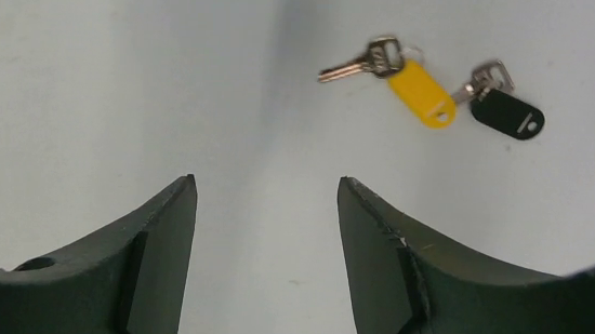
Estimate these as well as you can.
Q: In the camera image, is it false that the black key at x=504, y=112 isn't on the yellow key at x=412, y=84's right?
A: Yes.
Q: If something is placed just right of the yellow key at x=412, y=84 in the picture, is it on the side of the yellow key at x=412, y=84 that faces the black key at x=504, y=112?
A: Yes.
